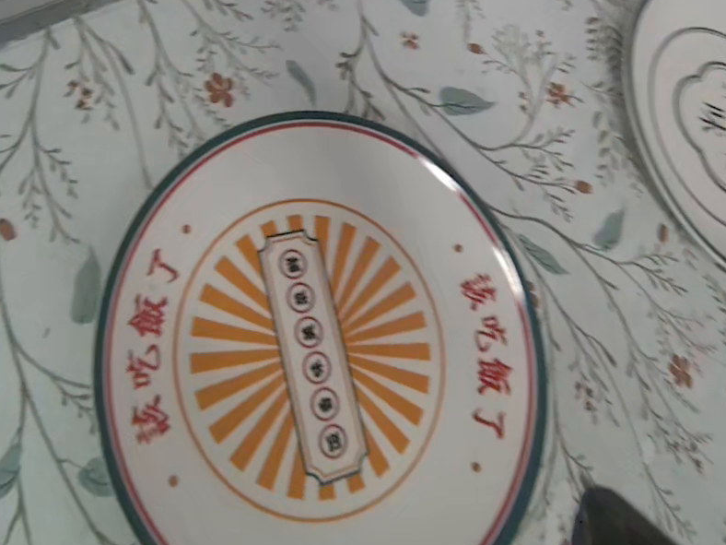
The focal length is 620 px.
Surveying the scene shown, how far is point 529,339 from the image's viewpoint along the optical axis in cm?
27.4

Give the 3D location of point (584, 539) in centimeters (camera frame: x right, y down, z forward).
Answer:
(3.2, 3.6, 10.5)

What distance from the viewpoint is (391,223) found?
0.27 metres

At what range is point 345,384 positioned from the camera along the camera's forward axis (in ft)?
0.82

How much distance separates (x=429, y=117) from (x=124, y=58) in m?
0.14

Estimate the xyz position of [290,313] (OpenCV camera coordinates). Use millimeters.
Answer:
(-30, 14, 243)

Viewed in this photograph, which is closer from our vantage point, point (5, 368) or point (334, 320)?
point (5, 368)

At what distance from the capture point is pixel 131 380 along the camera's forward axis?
21.1 centimetres

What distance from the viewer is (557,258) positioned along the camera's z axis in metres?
0.30

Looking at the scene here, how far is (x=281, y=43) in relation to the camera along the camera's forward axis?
26.5 centimetres

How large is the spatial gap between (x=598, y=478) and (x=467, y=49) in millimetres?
190

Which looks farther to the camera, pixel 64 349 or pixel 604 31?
pixel 604 31

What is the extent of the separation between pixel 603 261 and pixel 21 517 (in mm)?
264

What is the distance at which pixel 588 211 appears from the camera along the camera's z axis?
31.7 cm

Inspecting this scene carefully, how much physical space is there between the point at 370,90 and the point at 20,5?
15.5cm

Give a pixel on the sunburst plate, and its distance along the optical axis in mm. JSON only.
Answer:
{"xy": [317, 375], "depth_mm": 245}

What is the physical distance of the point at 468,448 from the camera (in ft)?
0.87

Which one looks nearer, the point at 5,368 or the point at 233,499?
the point at 5,368
